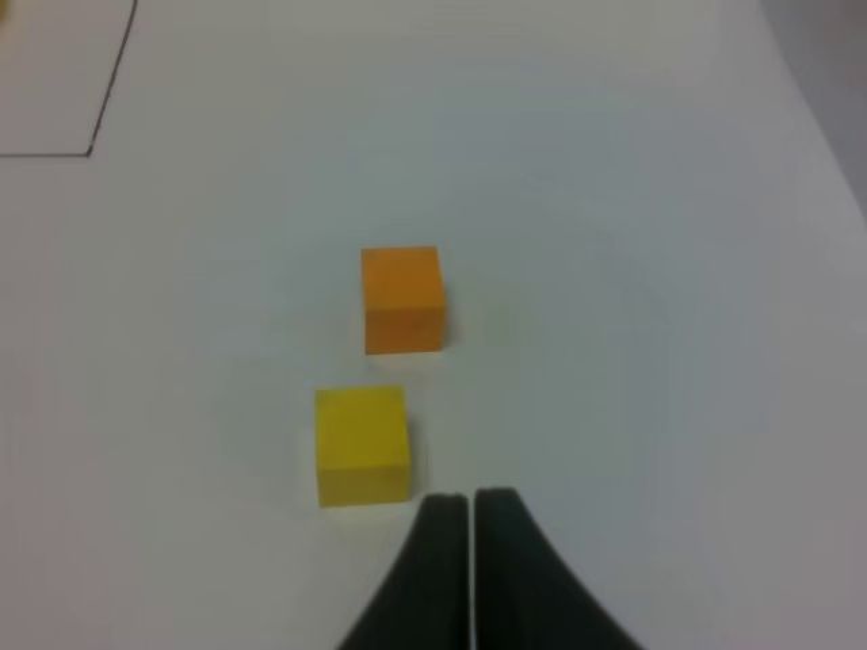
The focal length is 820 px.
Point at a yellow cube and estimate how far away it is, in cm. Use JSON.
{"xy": [361, 444], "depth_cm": 35.7}
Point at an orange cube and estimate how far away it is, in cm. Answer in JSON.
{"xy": [403, 297], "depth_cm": 41.0}
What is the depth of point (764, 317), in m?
0.48
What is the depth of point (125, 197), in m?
0.49
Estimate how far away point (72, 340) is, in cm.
42.4
